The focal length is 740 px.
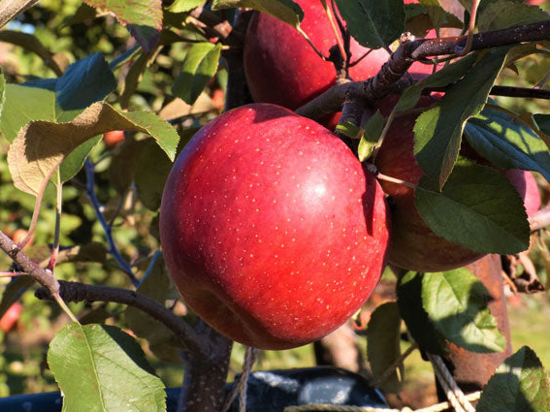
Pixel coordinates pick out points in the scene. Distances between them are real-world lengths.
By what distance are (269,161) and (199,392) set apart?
13.5 inches

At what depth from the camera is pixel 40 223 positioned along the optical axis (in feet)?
8.79

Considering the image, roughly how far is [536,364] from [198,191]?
0.32 meters

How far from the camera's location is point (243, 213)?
0.55 metres

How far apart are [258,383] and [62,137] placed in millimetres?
371

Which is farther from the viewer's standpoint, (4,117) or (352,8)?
(4,117)

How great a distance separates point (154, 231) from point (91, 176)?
0.14 metres

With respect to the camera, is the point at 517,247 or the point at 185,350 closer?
the point at 517,247

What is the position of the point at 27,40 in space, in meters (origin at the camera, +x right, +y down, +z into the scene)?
(-0.31, -0.21, 0.93)

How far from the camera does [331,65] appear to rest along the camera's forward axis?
0.68 metres

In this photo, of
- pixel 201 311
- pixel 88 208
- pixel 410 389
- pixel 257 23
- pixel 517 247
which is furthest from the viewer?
pixel 410 389

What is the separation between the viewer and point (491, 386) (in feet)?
2.04

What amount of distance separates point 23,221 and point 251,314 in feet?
7.62

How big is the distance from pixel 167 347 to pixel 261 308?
432 mm

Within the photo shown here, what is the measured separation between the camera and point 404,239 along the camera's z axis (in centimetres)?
62

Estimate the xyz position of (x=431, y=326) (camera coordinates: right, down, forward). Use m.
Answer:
(0.16, 0.13, 0.77)

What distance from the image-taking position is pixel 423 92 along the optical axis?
579mm

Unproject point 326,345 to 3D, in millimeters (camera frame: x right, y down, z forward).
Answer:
(103, 279, 1496)

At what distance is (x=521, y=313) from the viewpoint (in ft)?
17.4

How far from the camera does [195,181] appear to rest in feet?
1.89

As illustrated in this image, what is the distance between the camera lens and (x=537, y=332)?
4.87 metres

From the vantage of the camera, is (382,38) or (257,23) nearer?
(382,38)

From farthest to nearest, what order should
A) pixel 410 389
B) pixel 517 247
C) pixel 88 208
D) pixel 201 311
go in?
pixel 410 389, pixel 88 208, pixel 201 311, pixel 517 247
